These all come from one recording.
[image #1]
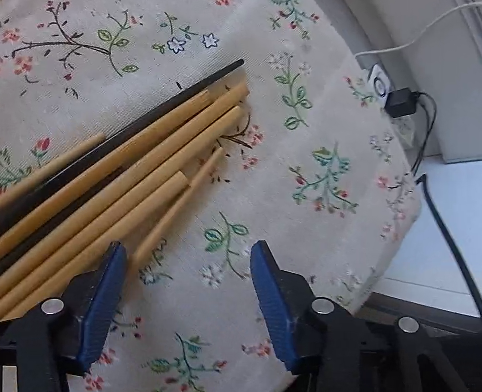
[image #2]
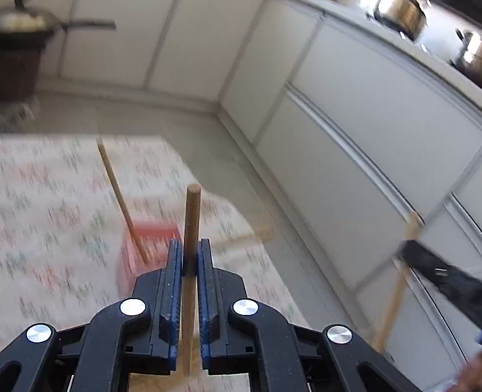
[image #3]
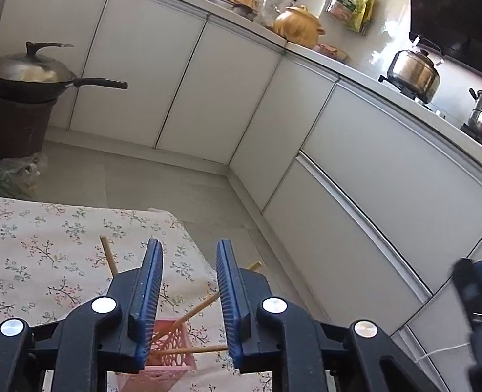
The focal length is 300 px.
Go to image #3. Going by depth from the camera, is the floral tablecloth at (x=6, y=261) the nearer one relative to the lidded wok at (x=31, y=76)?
yep
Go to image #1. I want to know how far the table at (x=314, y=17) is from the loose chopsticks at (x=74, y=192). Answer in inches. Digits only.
7.1
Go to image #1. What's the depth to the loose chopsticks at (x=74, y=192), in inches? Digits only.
4.3
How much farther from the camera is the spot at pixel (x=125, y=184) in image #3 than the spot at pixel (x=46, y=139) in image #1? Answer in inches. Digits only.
41.0
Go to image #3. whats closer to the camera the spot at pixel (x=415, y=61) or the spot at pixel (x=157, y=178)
spot at pixel (x=415, y=61)
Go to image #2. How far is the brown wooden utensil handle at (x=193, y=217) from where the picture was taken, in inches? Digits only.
5.0
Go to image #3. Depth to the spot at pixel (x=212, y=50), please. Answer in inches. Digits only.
44.8
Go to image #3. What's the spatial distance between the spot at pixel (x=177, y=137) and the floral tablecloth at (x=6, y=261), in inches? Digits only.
41.3
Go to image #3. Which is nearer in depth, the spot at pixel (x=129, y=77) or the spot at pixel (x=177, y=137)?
spot at pixel (x=129, y=77)
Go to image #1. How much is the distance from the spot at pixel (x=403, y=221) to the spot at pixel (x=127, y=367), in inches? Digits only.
8.3
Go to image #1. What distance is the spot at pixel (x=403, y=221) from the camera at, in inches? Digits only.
8.3
